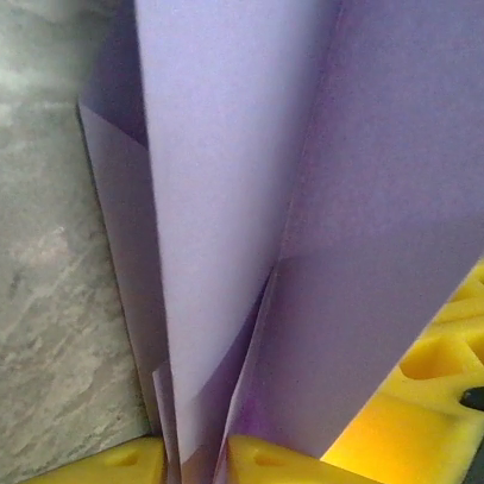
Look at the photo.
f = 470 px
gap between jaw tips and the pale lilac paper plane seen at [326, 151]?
0.063 metres.
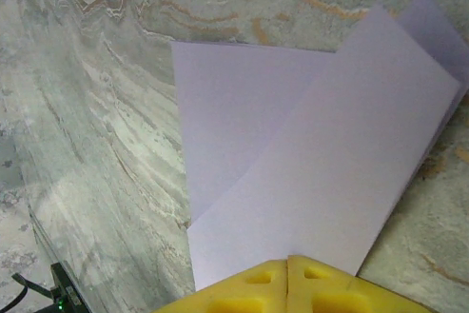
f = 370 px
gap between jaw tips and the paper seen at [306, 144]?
0.036 metres.
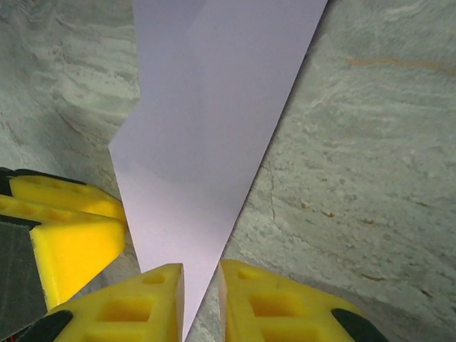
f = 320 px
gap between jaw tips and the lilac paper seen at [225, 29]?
0.079 metres.
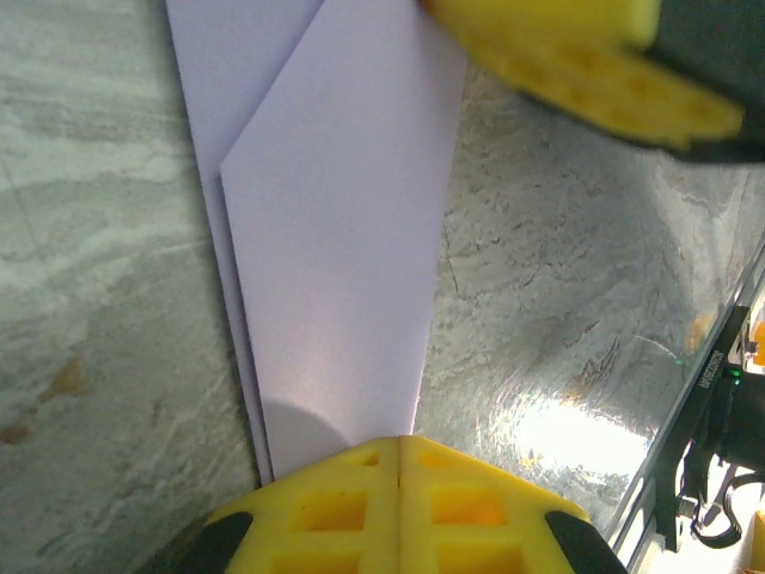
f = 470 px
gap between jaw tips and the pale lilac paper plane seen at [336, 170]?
0.057 metres.
